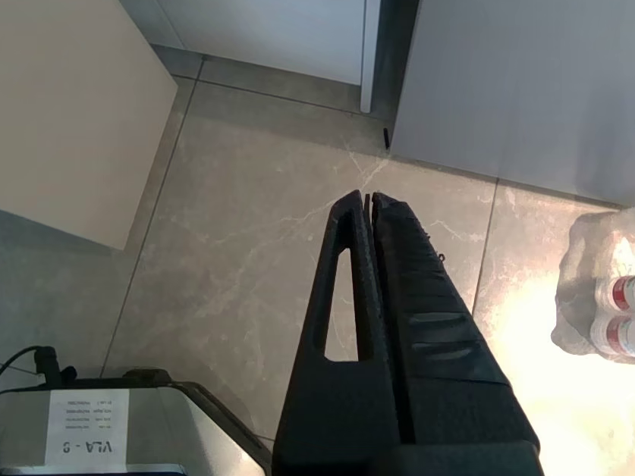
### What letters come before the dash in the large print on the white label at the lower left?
VLA

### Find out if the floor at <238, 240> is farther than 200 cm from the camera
no

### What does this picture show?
A black gripper points down over a grey tiled floor, with pale panels around it, a labelled device at the lower left and plastic-wrapped items at the right.

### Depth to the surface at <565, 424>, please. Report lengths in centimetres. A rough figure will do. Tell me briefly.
Measured from the camera, the surface at <565, 424> is 77 cm away.

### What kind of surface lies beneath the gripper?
It is a grey tiled floor.

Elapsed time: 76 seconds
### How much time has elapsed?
76 seconds have elapsed.

